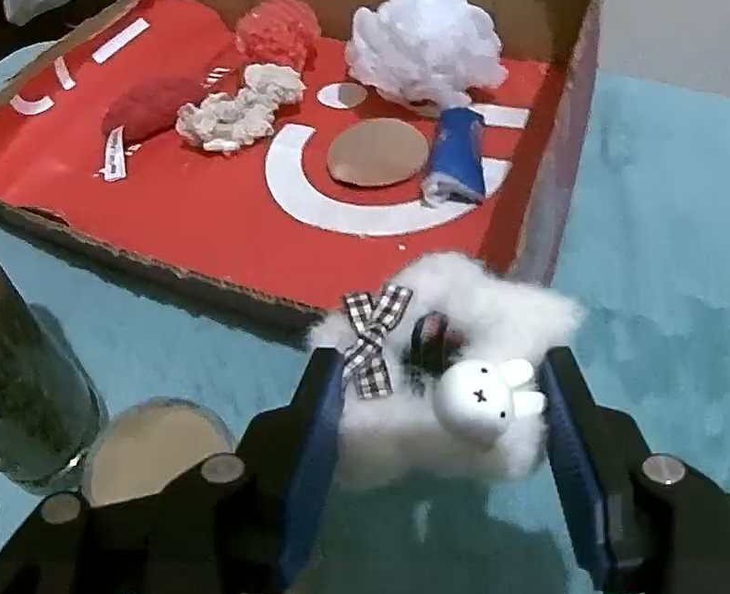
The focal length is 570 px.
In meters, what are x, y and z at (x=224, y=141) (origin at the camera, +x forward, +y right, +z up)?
(0.310, -0.082, 0.086)

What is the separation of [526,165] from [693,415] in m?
0.151

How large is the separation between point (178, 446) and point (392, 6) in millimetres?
262

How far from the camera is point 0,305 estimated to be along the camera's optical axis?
6.15 inches

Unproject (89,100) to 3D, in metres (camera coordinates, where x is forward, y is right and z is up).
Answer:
(0.365, -0.208, 0.136)

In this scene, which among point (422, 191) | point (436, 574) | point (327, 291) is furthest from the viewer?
point (422, 191)

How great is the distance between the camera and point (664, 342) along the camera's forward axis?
0.203 m

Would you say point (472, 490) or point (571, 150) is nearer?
point (472, 490)

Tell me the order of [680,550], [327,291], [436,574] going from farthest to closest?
1. [327,291]
2. [436,574]
3. [680,550]

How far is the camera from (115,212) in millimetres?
297

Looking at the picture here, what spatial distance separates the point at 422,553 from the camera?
16.9 centimetres

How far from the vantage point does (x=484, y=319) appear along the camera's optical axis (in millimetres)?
123

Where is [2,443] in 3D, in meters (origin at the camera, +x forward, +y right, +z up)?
(0.166, -0.129, -0.056)

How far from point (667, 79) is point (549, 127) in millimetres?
1010

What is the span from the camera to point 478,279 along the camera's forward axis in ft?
0.430

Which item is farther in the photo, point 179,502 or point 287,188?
point 287,188

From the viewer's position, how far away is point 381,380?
0.396ft

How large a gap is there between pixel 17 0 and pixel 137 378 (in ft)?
4.162

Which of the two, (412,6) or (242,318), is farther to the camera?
(412,6)

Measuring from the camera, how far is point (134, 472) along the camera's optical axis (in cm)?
11.6

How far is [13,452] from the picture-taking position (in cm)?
17.2

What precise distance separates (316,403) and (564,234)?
0.186 meters

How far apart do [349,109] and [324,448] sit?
28.0 centimetres
